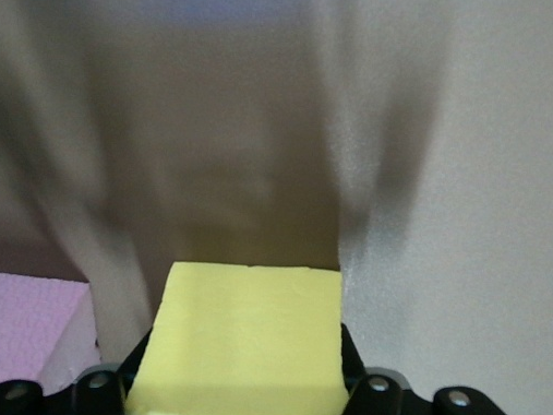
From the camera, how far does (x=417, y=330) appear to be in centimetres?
17.2

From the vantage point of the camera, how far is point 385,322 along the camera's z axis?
17.1cm

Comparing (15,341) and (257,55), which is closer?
(257,55)

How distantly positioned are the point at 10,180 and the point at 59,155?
22mm

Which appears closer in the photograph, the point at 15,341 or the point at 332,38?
the point at 332,38

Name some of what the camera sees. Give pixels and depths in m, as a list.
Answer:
- yellow block [242,348]: 0.124 m

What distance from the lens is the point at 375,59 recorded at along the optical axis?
116 mm

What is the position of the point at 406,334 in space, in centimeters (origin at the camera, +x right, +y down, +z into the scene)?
(5.3, 5.2, 17.4)

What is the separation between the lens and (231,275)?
15.0 centimetres

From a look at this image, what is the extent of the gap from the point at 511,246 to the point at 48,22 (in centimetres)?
16.2

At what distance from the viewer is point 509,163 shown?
131mm

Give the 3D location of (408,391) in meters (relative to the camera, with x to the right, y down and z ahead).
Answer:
(0.036, 0.049, 0.114)

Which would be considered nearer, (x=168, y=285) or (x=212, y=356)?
(x=212, y=356)

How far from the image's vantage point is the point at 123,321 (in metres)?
0.175

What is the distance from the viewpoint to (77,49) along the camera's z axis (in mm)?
117

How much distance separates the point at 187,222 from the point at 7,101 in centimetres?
6.6

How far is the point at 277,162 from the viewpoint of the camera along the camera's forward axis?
0.438 feet

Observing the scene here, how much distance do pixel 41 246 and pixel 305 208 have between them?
98 mm
